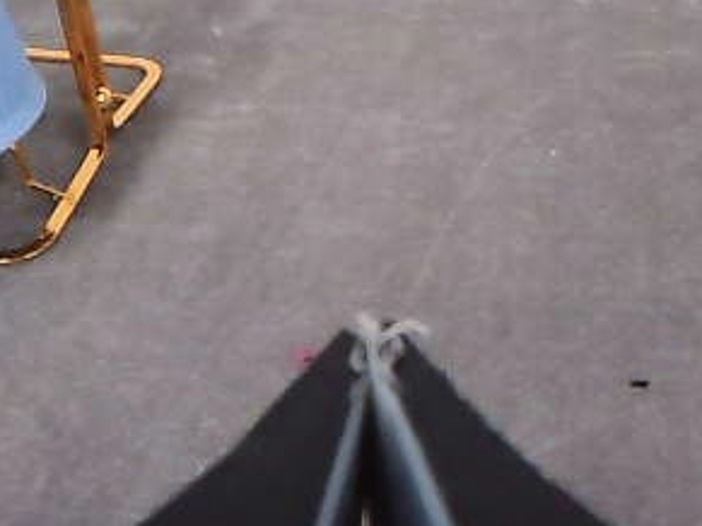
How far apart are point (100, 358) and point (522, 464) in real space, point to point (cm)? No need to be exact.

Straight line: 22 cm.

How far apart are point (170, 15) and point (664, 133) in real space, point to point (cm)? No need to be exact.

Straight line: 22 cm.

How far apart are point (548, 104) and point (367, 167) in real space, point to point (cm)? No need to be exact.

Straight line: 8 cm.

